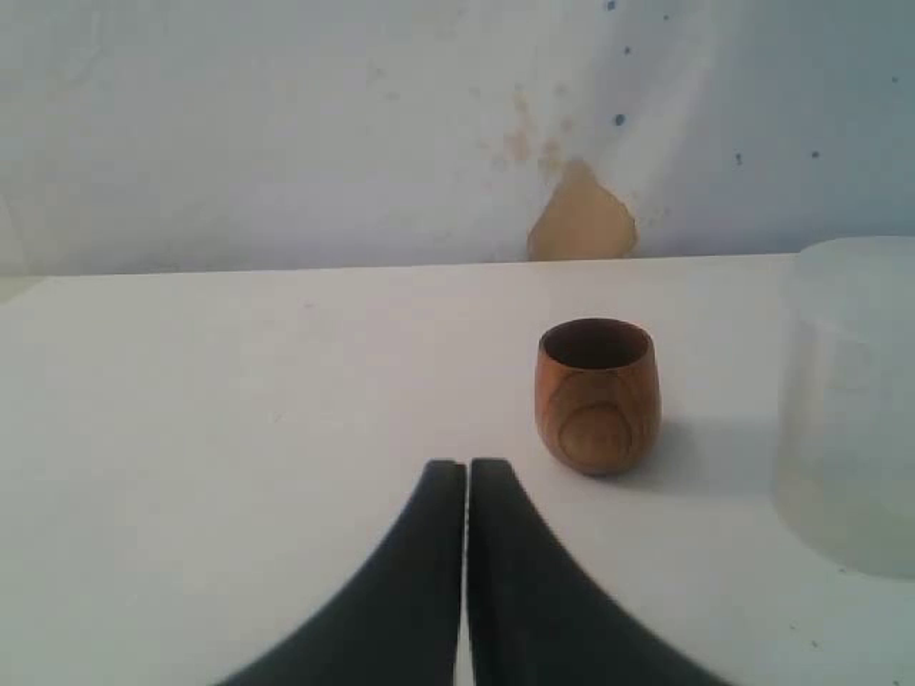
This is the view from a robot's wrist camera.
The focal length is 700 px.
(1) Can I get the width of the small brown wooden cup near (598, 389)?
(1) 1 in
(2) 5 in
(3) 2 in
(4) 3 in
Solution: 4
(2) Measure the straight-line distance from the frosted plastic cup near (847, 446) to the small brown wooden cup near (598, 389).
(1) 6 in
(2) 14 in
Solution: 1
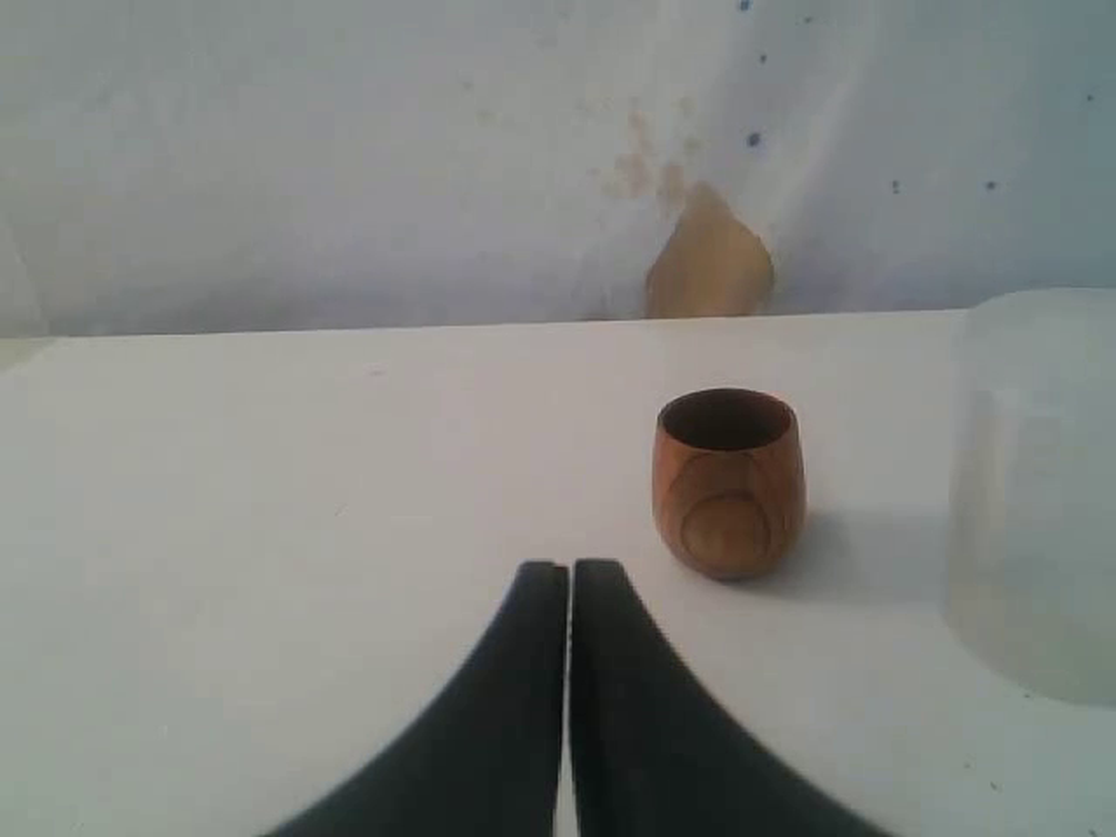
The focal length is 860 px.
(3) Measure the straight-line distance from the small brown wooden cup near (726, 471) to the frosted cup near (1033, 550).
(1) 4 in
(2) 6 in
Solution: 2
